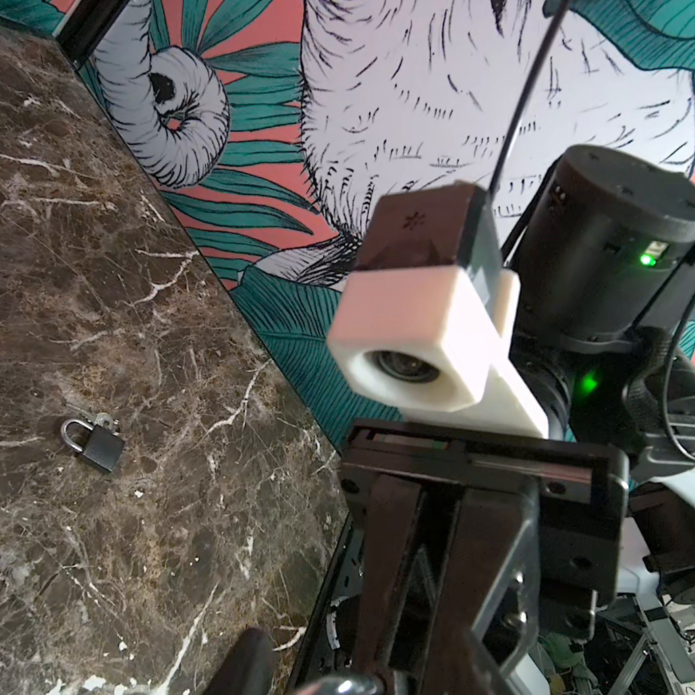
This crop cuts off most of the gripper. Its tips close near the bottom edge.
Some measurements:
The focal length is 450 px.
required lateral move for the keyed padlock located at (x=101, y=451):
Left.
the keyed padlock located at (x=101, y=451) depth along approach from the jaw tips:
264 millimetres.
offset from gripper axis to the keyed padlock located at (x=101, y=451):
Left by 207 millimetres, down by 128 millimetres.
